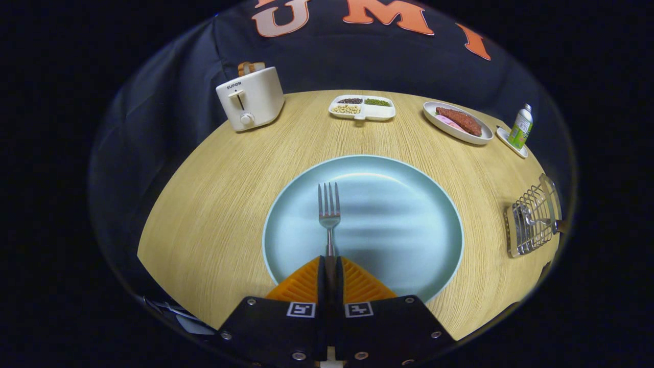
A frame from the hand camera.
The estimated distance from the white divided tray near (364,108) to the white toaster near (250,99) is 26 cm.
The fork near (329,214) sits 18 cm from the camera.
The wooden table near (215,214) is at a depth of 20 cm.
Looking through the camera, the white divided tray near (364,108) is about 35 cm away.
